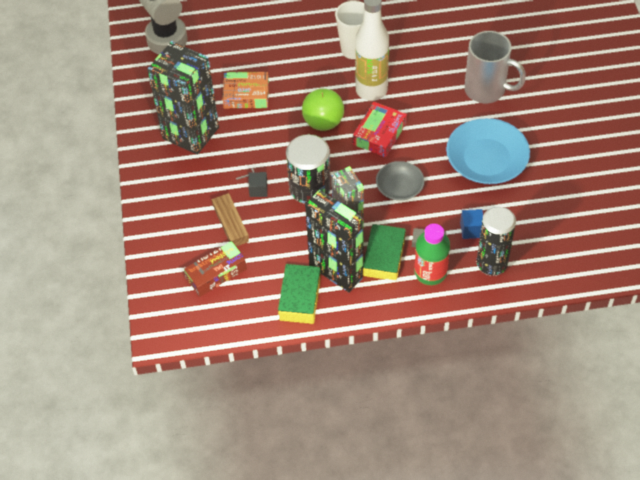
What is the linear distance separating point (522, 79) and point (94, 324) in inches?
45.27

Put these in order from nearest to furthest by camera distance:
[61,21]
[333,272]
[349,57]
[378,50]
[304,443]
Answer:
[333,272], [378,50], [349,57], [304,443], [61,21]

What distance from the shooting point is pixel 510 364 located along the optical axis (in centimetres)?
264.1

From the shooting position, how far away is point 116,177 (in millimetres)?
2957

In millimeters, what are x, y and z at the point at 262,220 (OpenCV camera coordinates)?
(-100, -34, 2091)

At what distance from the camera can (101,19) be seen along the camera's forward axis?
3256mm

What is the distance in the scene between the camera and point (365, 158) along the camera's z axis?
2.16m

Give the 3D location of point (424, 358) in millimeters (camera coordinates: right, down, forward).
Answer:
(232, 263, 2655)

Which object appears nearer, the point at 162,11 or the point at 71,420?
the point at 162,11

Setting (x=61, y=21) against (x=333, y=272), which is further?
(x=61, y=21)

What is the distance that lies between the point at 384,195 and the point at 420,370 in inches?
26.22

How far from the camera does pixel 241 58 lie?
7.553ft

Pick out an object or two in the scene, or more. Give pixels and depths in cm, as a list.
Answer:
- can (308, 167): 201.7 cm

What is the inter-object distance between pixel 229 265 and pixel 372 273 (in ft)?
0.79

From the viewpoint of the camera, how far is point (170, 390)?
2629 mm

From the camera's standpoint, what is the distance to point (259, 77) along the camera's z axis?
2239 millimetres

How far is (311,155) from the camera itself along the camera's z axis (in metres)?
2.03

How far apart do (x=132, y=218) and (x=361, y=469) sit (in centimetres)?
78.4
